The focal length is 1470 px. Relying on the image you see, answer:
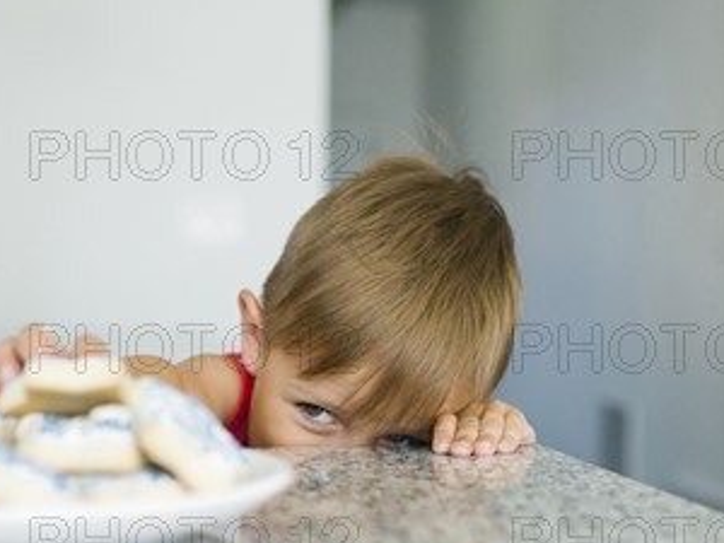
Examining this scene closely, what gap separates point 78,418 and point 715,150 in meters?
3.88

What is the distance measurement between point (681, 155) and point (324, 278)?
3.58m

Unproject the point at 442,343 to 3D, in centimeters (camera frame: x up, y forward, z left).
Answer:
(-6, 115, -6)

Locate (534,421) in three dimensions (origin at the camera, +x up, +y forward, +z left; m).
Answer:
(-0.69, 6.86, -0.79)

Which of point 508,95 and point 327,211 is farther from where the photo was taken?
point 508,95

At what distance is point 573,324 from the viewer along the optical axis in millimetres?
5894

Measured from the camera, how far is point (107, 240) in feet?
10.6

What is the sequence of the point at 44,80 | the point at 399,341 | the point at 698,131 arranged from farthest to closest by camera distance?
the point at 698,131 → the point at 44,80 → the point at 399,341

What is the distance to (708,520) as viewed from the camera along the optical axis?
645mm

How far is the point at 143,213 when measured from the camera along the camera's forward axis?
10.6 feet

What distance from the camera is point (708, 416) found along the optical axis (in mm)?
4473

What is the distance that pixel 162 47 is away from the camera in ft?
10.8

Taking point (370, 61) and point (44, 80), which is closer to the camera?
point (44, 80)

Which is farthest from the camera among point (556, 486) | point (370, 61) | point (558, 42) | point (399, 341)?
point (370, 61)

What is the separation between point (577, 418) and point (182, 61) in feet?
10.5

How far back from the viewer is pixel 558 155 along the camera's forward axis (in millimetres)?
6013

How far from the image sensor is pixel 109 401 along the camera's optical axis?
0.61m

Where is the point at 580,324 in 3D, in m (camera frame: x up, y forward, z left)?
(-0.21, 5.80, -0.85)

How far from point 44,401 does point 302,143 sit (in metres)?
2.76

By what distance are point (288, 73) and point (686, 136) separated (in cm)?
166

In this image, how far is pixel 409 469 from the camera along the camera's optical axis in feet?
2.76

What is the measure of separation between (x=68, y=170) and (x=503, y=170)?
3.85 metres
